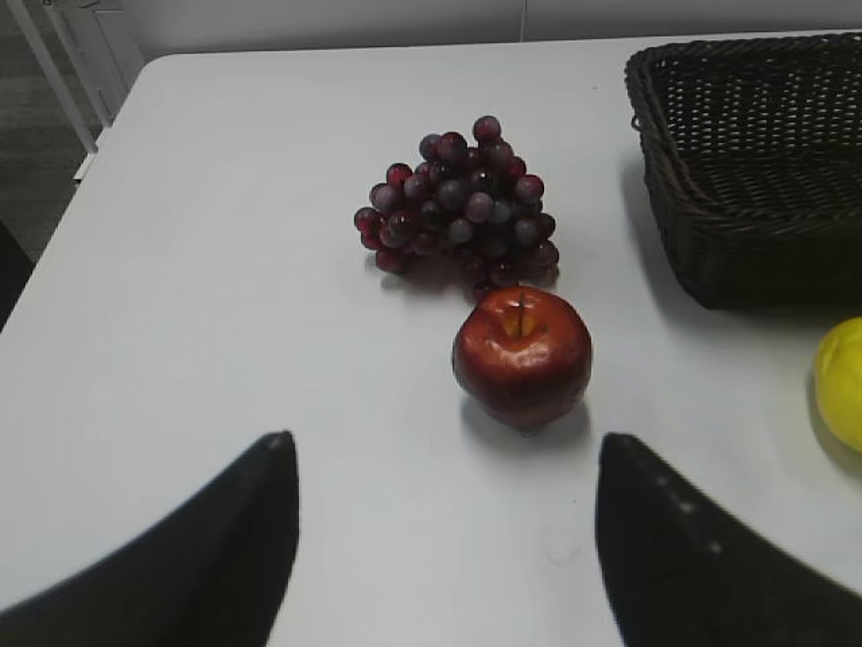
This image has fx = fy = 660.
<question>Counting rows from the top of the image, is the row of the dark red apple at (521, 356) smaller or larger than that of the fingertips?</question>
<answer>smaller</answer>
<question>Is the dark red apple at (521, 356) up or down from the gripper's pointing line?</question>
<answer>down</answer>
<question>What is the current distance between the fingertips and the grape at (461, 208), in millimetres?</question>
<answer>329</answer>
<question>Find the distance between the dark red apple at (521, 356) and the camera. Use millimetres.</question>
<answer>337</answer>
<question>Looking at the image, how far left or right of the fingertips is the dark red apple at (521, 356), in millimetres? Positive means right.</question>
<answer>41</answer>
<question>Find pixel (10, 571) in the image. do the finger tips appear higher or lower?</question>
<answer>higher</answer>
